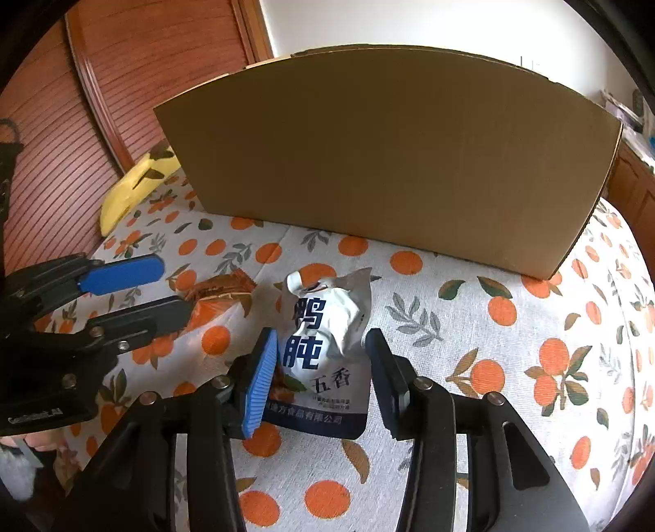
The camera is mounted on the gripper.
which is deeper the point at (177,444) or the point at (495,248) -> The point at (495,248).
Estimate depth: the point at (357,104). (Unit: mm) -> 96 mm.
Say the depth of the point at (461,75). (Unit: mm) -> 65 mm.
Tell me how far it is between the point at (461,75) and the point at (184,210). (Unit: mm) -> 281 mm.
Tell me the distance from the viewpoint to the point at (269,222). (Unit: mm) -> 203 mm.
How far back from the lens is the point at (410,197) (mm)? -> 129 mm.
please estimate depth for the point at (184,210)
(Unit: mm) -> 251 mm.
